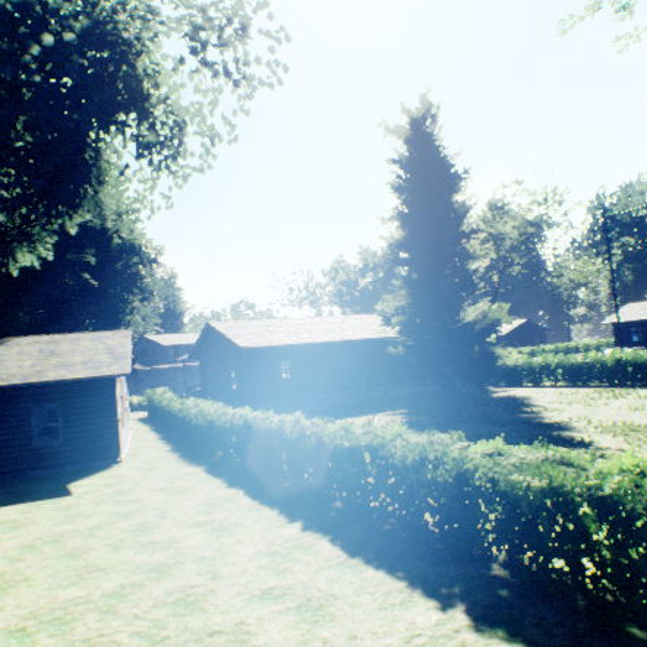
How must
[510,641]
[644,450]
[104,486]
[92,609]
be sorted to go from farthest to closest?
[104,486] → [644,450] → [92,609] → [510,641]

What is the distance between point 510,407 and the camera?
24.6 metres

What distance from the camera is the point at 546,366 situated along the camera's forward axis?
34234 mm

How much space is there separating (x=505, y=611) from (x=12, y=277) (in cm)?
3521

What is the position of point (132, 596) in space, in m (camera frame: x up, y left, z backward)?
(-4.31, 3.02, -7.16)

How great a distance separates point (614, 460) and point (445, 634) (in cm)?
304

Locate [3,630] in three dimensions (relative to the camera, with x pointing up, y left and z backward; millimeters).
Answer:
(-4412, 4604, -6425)

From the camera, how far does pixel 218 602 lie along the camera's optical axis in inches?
267

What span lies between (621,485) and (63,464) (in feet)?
61.3

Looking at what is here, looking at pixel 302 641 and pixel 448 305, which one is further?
pixel 448 305

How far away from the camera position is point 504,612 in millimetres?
6012

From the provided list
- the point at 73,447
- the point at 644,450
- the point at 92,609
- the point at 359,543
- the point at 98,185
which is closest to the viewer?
the point at 92,609

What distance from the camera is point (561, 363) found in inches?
1297

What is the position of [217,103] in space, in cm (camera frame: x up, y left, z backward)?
(740, 361, -1580)

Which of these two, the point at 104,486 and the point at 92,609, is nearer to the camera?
the point at 92,609

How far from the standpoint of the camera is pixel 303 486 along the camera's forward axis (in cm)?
1206

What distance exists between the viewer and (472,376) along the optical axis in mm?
29238

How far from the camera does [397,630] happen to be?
19.0 ft

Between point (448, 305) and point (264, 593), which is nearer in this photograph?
point (264, 593)

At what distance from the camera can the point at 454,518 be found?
313 inches

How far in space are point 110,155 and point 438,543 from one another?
17000 mm

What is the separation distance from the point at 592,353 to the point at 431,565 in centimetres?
2940

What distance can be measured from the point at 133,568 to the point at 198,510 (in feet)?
10.5
